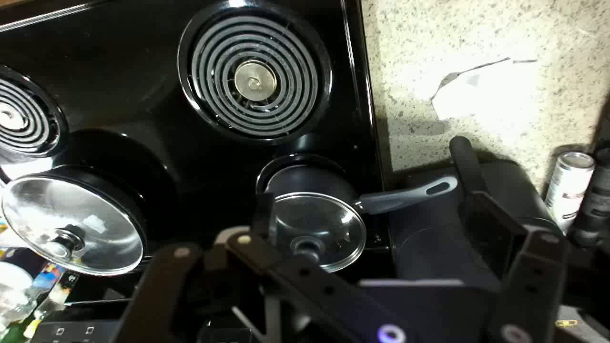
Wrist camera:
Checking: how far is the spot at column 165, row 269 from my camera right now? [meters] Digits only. 0.100
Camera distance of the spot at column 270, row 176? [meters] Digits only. 0.635
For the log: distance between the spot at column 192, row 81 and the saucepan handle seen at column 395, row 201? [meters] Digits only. 0.358
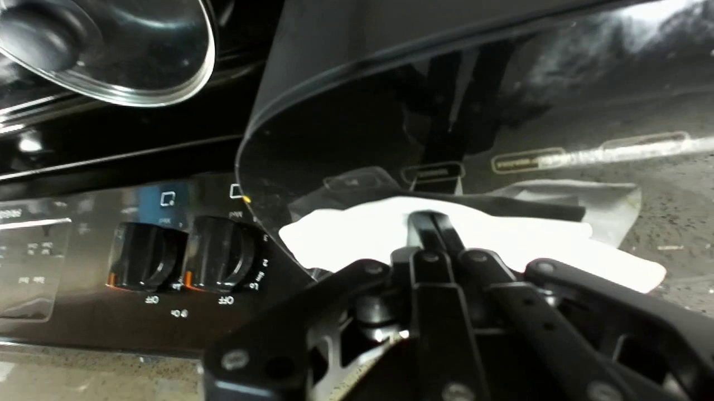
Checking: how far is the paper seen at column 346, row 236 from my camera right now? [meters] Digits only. 0.187
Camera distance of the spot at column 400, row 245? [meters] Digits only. 0.181
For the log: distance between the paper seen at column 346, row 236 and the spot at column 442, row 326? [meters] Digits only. 0.102
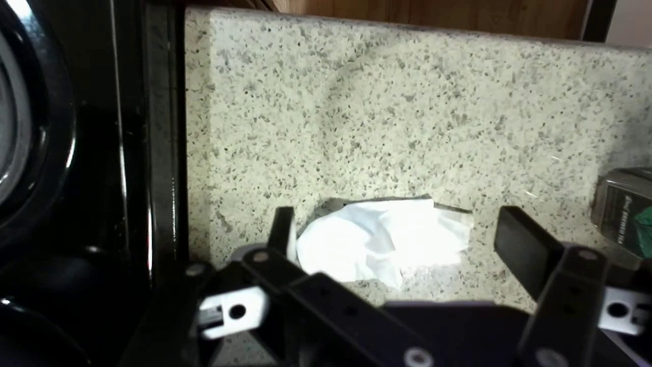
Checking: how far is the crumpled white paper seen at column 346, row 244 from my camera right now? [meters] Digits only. 0.342
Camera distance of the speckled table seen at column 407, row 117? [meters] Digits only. 0.310
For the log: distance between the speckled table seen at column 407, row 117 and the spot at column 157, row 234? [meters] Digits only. 0.216
